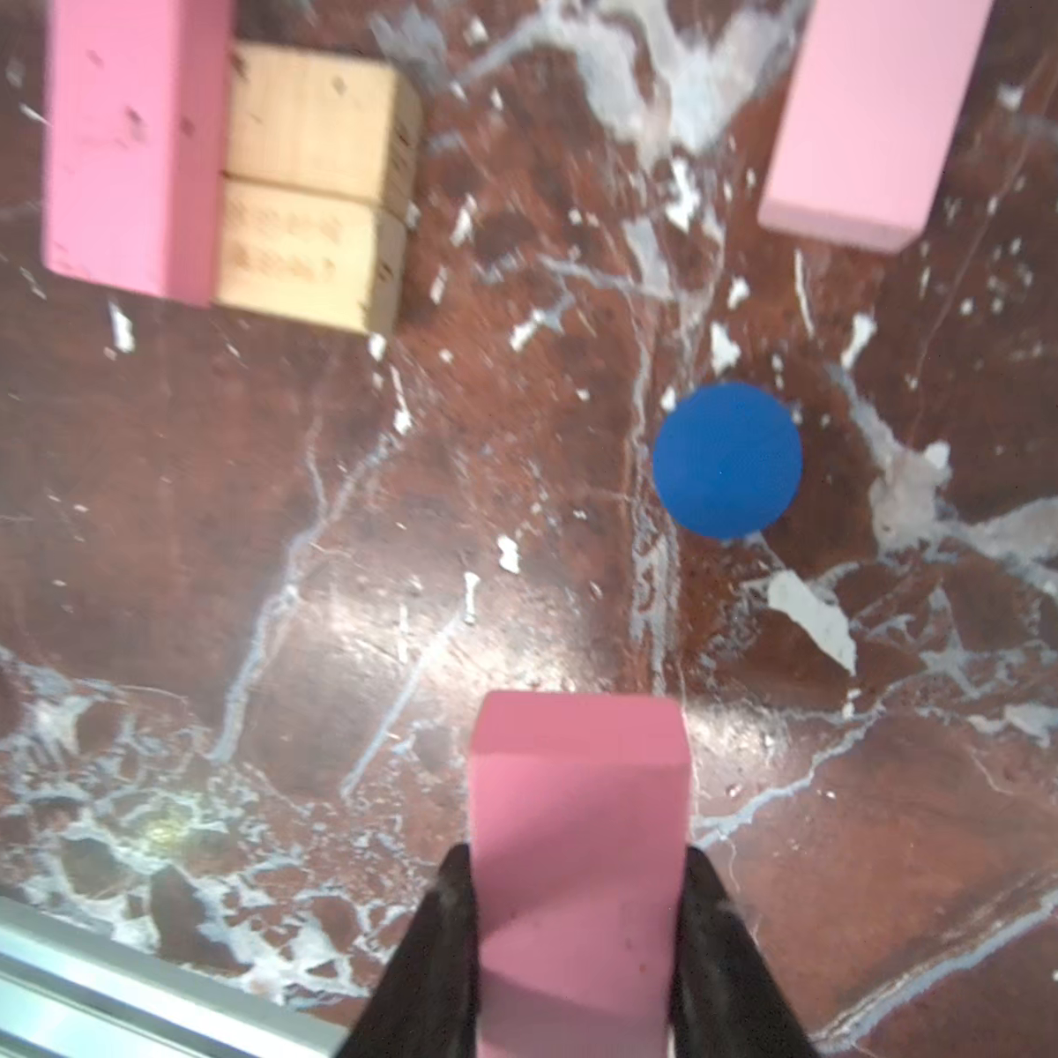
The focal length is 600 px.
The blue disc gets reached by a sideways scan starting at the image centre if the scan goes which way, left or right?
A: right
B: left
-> A: right
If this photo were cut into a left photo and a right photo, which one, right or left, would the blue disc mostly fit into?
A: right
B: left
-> A: right
